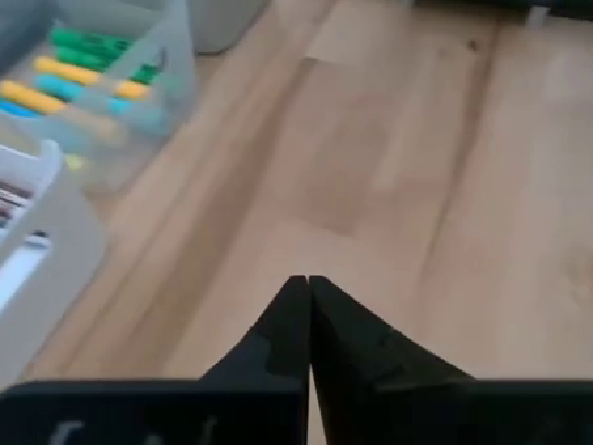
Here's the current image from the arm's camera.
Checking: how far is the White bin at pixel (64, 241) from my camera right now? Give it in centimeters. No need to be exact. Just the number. 22
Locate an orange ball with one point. Orange ball not visible.
